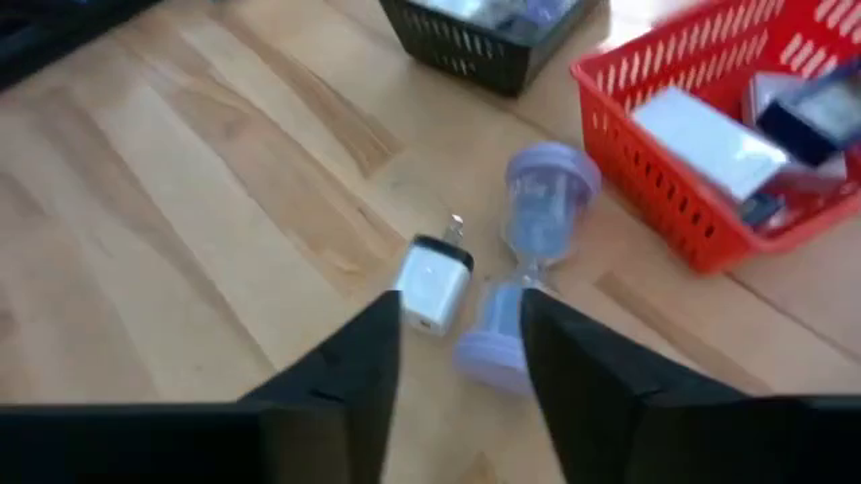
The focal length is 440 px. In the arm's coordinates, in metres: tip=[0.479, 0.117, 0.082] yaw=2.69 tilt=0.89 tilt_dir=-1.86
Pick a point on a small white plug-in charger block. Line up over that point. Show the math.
Small white plug-in charger block: at (433, 285)
Going straight down, the gripper lands at: (486, 365)
Offset right in the image ≈ -0.021 m
Offset up in the image ≈ 0.036 m
Image right, in the arm's axes = (cos(yaw), sin(yaw)) = (cos(2.69), sin(2.69)) = (-0.900, 0.436)
Image up, in the arm's axes = (-sin(yaw), cos(yaw)) = (-0.436, -0.900)
Move = offset right × image right + offset up × image up = -0.021 × (-0.900, 0.436) + 0.036 × (-0.436, -0.900) = (0.003, -0.042) m
New position = tip + move = (0.479, 0.117) + (0.003, -0.042) = (0.482, 0.075) m
Distance to move = √(0.003² + (-0.042)²) = 0.042 m
Lined up already (within 0.02 m)? 0.042 ≥ 0.02, so no
